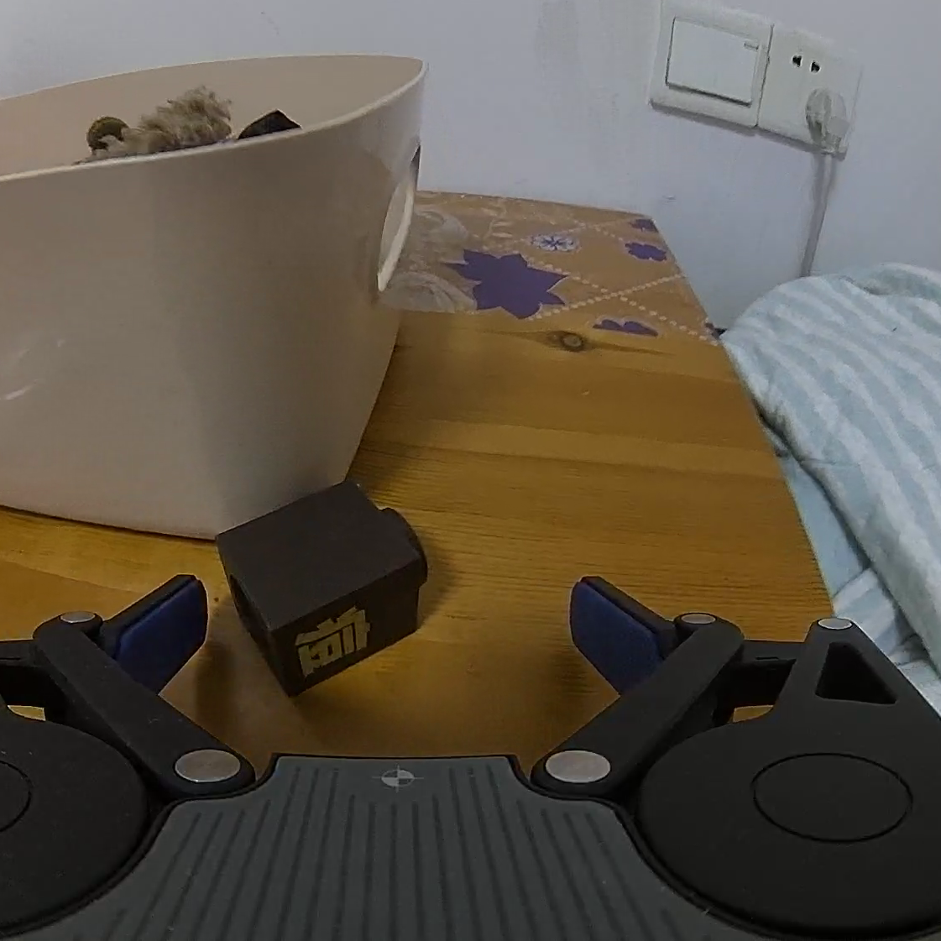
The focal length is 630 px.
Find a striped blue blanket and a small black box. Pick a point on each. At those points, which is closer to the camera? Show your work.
Striped blue blanket: at (922, 454), depth ≈ 21.1 cm
Small black box: at (330, 581), depth ≈ 13.7 cm
Compare the depths: 13.7 < 21.1
Answer: small black box
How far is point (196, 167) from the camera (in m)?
0.10
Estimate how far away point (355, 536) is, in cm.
14.7
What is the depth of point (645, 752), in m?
0.06
